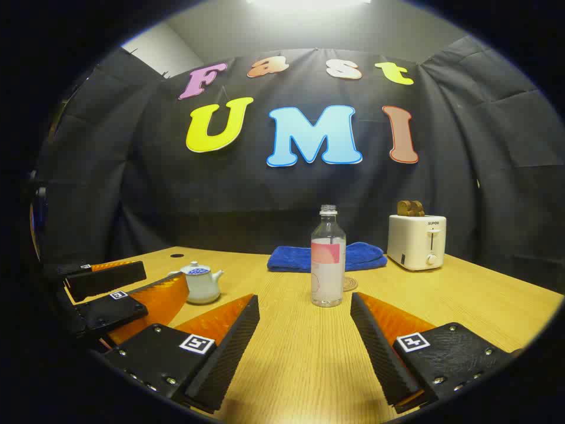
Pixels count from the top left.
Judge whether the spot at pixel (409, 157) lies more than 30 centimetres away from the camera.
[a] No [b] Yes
[b]
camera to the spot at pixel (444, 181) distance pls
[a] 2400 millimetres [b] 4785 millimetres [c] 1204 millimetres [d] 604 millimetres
[d]
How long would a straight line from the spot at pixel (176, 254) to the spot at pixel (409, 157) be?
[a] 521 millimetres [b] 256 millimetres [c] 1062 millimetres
[c]
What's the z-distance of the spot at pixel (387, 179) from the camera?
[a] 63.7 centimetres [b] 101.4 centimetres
[a]
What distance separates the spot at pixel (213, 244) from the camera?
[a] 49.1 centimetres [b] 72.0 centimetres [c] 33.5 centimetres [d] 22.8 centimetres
[b]
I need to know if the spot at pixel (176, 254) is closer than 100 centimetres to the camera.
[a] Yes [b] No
[a]
